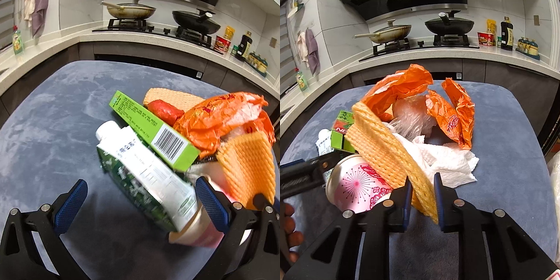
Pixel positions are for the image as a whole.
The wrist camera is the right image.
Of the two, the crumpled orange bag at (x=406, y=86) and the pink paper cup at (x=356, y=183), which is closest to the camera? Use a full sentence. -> Of the crumpled orange bag at (x=406, y=86) and the pink paper cup at (x=356, y=183), the shallower in depth is the pink paper cup.
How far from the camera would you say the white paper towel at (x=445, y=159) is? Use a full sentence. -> From the lens, the white paper towel at (x=445, y=159) is about 13.7cm away.
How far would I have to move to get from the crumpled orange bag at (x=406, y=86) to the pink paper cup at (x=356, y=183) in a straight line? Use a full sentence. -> A straight line from the crumpled orange bag at (x=406, y=86) to the pink paper cup at (x=356, y=183) would be 13.1cm long.
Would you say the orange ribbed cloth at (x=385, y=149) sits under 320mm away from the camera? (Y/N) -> Y
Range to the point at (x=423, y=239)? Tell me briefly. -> The point at (x=423, y=239) lies at roughly 11.9cm from the camera.
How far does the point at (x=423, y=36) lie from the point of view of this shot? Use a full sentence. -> From where the picture was taken, the point at (x=423, y=36) is about 91.5cm away.
